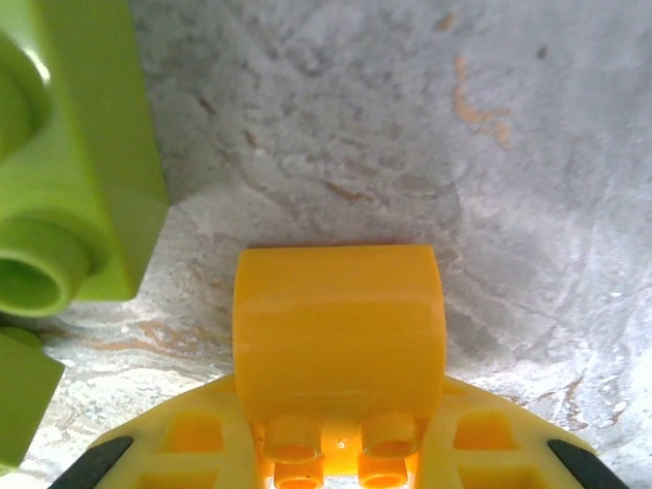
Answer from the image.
Query: What is the depth value of pixel <175, 304>, in centimetres? A rough figure will do. Spell it out.
Result: eight centimetres
Query: Give the depth of pixel <549, 457> relative to the camera. I need it in centimetres. A rough figure will do. Spell it out.
Result: six centimetres
Query: What's the distance to pixel <624, 281> from the camera position, in centimetres? A rough figure will do. Spell it out.
Result: eight centimetres
Query: Between pixel <502, 308> and pixel <180, 80>, which is nearer the lens?
Result: pixel <180, 80>
